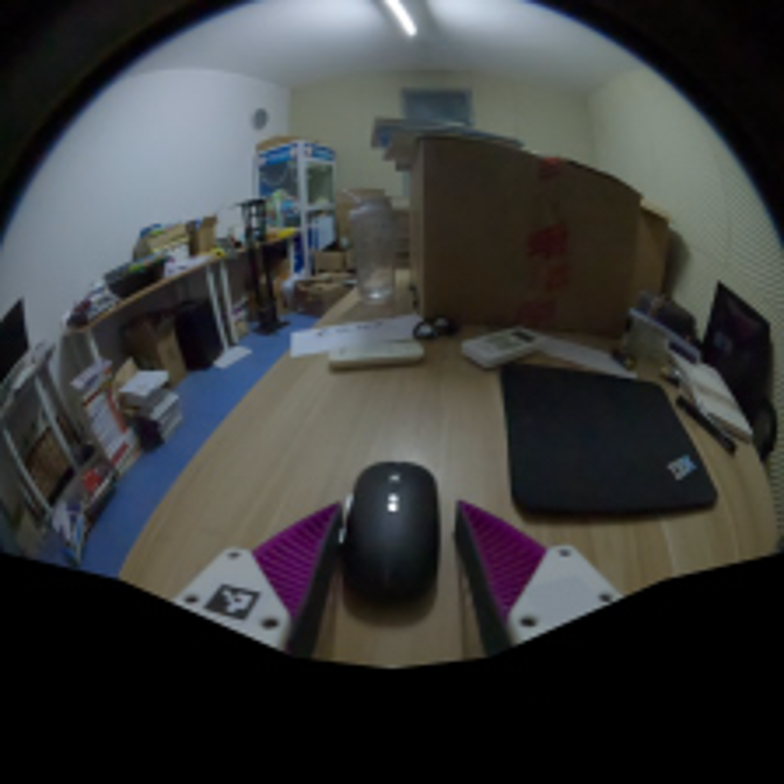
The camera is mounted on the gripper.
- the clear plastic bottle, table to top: 18.8 cm
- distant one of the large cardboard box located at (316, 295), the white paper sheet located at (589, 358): the large cardboard box
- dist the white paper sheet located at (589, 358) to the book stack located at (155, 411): 170.0 cm
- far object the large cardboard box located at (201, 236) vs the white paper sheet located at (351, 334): the large cardboard box
